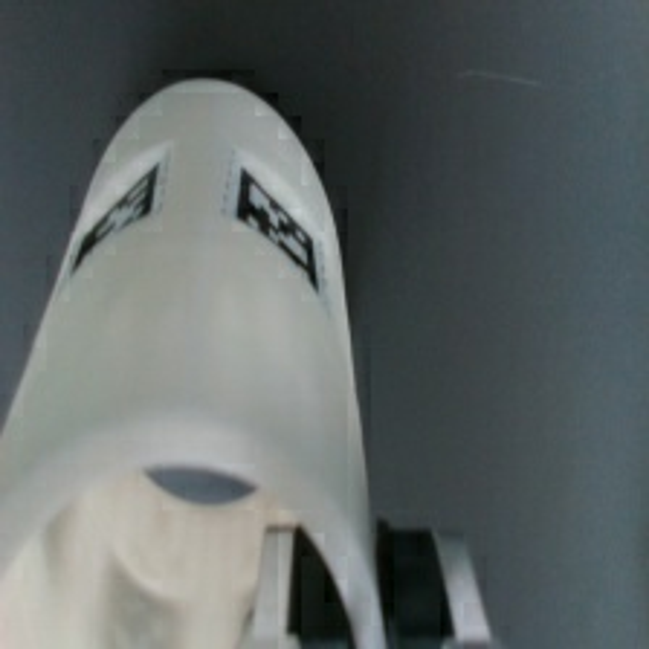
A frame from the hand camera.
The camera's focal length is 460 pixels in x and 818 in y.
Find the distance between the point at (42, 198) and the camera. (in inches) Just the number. 6.2
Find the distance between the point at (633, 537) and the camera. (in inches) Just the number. 7.1
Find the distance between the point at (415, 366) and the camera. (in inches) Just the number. 6.6
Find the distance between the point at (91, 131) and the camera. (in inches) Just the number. 6.0
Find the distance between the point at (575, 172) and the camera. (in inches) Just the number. 6.0
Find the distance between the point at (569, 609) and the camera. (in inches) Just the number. 7.4
